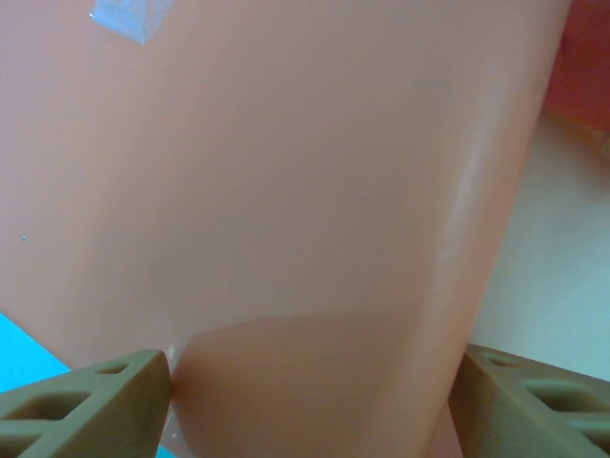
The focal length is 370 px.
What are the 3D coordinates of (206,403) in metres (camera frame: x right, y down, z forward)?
(-0.024, 0.045, 0.094)

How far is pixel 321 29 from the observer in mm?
91

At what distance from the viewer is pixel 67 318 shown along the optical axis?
118 millimetres

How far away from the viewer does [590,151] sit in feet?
0.391

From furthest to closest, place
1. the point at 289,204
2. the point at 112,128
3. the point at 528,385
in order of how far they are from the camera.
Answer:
the point at 112,128 → the point at 289,204 → the point at 528,385

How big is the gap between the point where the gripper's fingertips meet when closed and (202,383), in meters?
0.027

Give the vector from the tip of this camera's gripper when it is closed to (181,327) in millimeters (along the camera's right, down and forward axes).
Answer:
(-33, -7, 6)

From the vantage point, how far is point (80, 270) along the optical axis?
117 mm

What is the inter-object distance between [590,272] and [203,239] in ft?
0.393

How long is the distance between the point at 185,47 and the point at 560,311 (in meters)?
0.142

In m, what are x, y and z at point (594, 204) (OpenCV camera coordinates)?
(0.094, -0.007, 0.118)

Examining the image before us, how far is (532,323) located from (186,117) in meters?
0.127

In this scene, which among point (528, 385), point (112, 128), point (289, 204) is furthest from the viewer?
point (112, 128)

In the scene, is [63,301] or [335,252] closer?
[335,252]

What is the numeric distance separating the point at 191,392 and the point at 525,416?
0.248 feet

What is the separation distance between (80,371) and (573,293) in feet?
0.461

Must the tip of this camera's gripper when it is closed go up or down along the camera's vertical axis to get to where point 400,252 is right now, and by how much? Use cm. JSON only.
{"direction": "up", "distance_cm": 2.9}

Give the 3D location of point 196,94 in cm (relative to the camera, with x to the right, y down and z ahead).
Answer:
(-2.9, -3.7, 10.4)

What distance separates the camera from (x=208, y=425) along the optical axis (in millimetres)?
94

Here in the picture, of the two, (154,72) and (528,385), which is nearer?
(528,385)

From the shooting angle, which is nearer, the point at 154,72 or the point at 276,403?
the point at 276,403

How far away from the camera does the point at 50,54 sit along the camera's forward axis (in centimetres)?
12.6

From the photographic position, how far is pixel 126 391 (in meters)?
0.074

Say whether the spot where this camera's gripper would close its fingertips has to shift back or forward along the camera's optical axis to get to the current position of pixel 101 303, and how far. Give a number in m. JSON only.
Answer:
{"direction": "forward", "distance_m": 0.019}

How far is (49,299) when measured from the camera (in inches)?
4.76

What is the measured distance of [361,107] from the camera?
86mm

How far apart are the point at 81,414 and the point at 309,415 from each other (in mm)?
46
